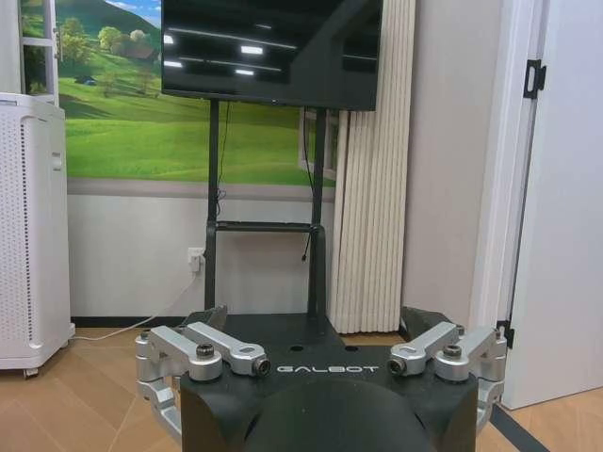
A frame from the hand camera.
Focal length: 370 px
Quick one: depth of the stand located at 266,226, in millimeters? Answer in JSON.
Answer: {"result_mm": 1808}
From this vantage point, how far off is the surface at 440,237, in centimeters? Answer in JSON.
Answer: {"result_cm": 163.3}
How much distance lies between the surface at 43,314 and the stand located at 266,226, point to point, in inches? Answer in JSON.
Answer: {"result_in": 38.4}
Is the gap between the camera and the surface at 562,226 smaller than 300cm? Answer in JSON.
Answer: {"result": true}
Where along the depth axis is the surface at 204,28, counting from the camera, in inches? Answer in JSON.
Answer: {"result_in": 60.8}
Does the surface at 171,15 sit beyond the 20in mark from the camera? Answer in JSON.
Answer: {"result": true}
